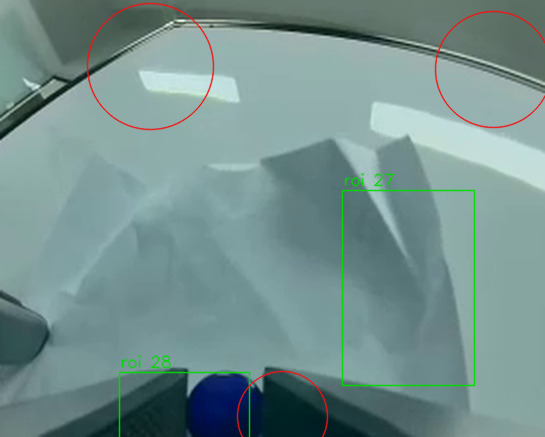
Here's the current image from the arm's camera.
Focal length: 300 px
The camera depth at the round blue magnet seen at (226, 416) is 102 millimetres.
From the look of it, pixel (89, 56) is 2794 millimetres from the camera.
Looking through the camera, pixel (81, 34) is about 2808 millimetres away.
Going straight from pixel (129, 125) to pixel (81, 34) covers 3957 millimetres.
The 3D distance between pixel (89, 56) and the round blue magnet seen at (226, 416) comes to 3903 millimetres.
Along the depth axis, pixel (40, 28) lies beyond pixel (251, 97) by 2111 millimetres.
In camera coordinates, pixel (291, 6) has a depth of 2004 millimetres.
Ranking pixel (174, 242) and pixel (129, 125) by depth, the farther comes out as pixel (129, 125).
